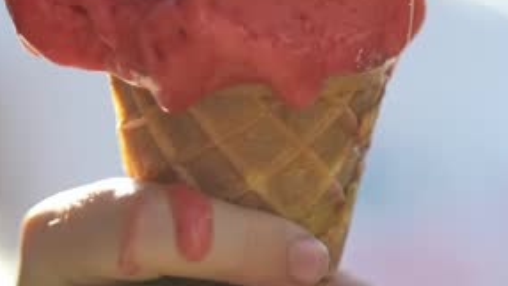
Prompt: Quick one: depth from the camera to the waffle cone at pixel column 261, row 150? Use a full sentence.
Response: The distance from the camera to the waffle cone at pixel column 261, row 150 comes out to 431 millimetres.

